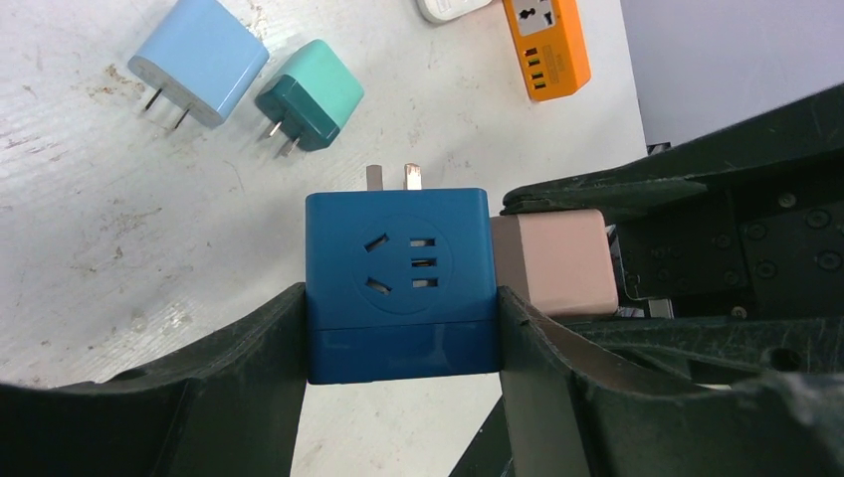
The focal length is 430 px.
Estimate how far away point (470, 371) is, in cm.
12.9
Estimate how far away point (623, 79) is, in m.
0.576
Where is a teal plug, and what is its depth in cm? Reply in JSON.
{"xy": [312, 94], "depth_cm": 22.2}
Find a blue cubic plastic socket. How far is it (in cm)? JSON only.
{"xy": [399, 270], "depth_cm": 13.0}
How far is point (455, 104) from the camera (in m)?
0.342
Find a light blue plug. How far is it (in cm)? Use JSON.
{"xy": [200, 59], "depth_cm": 18.4}
